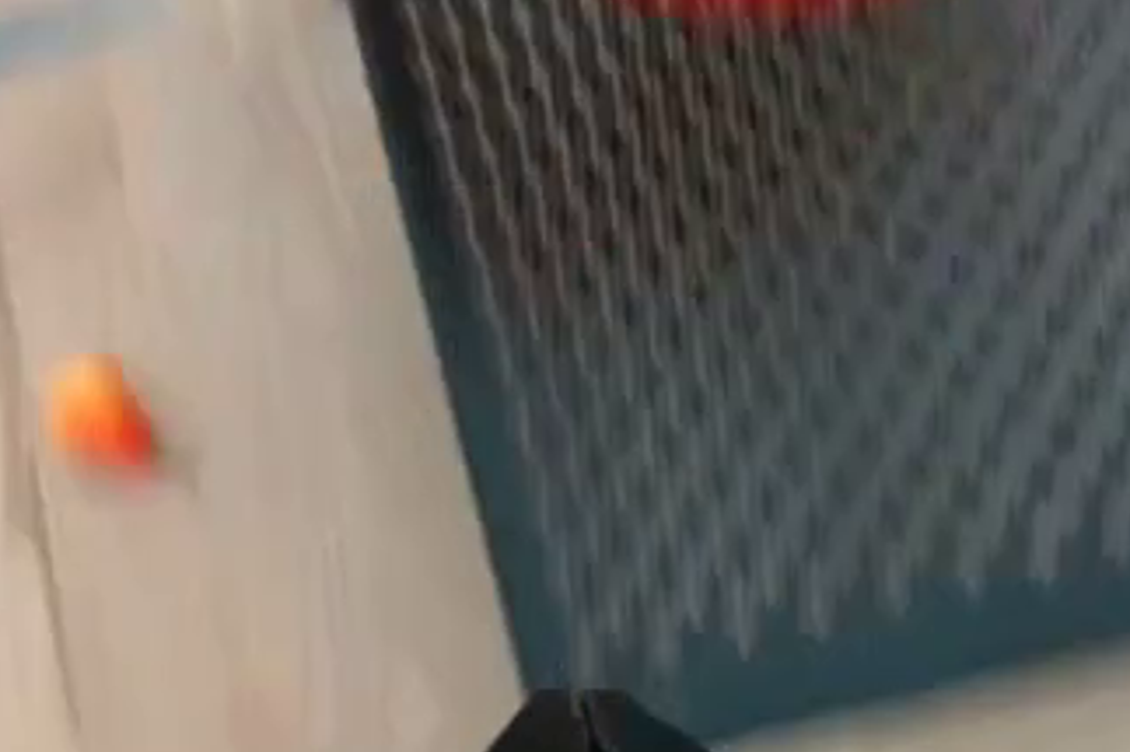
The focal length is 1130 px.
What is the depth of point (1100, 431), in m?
0.23
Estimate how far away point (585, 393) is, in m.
0.23
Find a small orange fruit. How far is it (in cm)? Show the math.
Pixel: (96, 417)
Endpoints: (101, 355), (101, 463)
Size in pixels = 463 - 355 = 108 px
Real size ≈ 3.5 cm
Depth = focal length * real size / size in pixels = 1130 * 3.5 / 108 = 36.6 cm
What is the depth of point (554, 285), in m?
0.24
